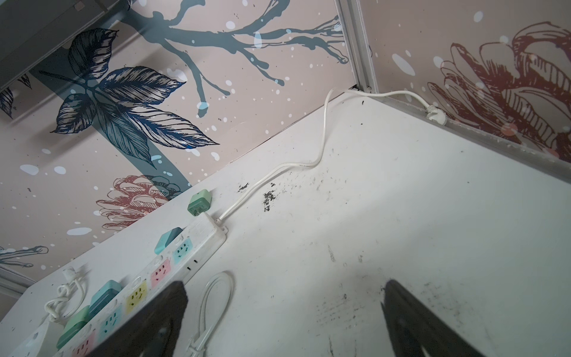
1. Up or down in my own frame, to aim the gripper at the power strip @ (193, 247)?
down
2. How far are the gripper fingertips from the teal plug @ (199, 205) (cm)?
38.1
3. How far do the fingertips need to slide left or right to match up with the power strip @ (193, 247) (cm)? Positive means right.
-14.2
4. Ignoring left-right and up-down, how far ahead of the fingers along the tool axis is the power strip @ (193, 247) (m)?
0.176
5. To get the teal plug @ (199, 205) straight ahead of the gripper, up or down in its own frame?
down
